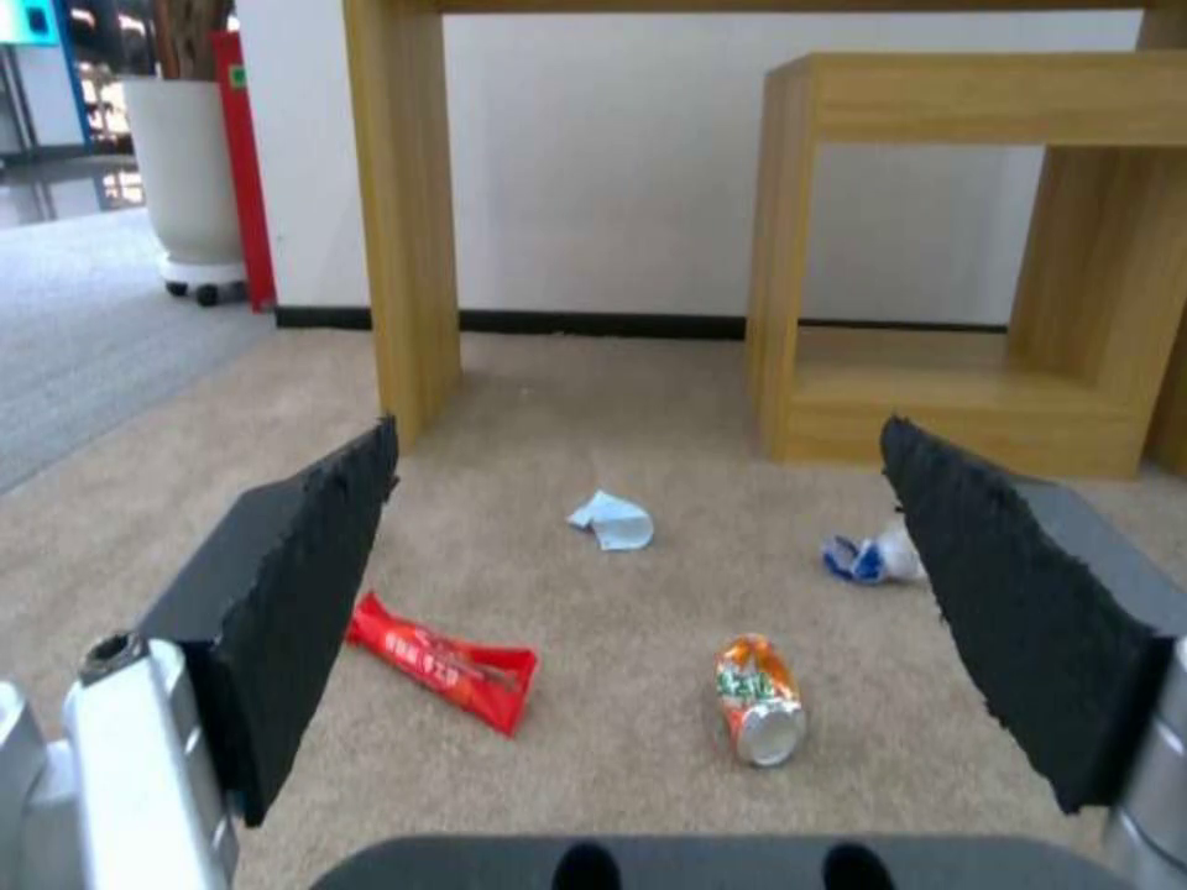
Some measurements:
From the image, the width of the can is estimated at 74 mm.
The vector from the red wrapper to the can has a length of 304 mm.
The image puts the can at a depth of 538 mm.
